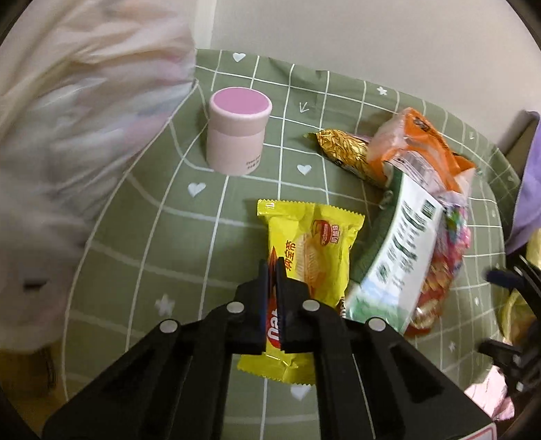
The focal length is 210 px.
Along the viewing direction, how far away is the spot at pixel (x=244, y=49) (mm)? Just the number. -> 203
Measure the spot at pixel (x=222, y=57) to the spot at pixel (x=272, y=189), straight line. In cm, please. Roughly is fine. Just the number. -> 18
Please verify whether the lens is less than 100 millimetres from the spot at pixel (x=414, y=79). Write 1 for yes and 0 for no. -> 0
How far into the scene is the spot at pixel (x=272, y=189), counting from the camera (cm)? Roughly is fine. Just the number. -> 19
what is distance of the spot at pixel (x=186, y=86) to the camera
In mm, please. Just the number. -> 131
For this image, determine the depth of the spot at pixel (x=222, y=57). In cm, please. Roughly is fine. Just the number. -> 20
